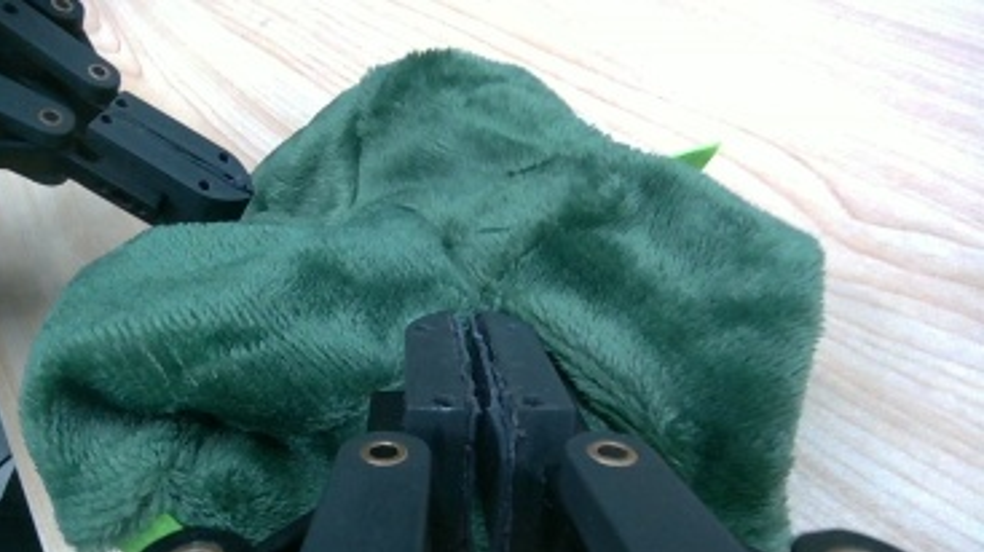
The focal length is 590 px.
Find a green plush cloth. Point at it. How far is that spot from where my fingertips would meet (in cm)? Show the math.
Where the fingertips would meet: at (460, 355), depth ≈ 11.2 cm
Green plush cloth: at (449, 199), depth ≈ 13.2 cm
Forward = object depth - fingertip depth = 13.2 - 11.2 = 2.0 cm
Right of the fingertips ≈ -0.1 cm
Down from the fingertips ≈ -3.4 cm
Total distance = sqrt(forward^2 + right^2 + down^2) = sqrt(2.0^2 + (-0.1)^2 + (-3.4)^2) = 3.9 cm
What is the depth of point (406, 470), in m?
0.067
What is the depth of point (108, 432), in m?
0.096
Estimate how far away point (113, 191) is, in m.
0.148
